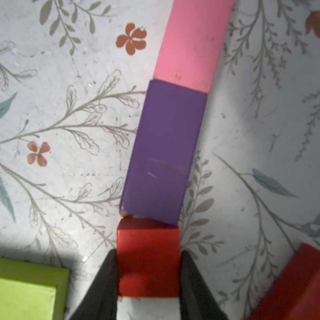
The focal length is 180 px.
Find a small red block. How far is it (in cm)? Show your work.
Pixel: (147, 248)
Edge pixels: (117, 257), (179, 258)
Size in pixels = √((179 − 117)² + (258 − 257)²) = 62 px
Physical size ≈ 2.9 cm
Depth = focal length × physical size ÷ size in pixels = 180 × 2.9 ÷ 62 = 8.4 cm
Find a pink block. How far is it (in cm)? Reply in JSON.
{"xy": [194, 41], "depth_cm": 8.4}
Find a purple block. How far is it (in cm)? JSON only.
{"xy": [160, 152], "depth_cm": 8.3}
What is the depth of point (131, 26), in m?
0.099
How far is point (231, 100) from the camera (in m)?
0.098
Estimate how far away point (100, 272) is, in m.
0.077
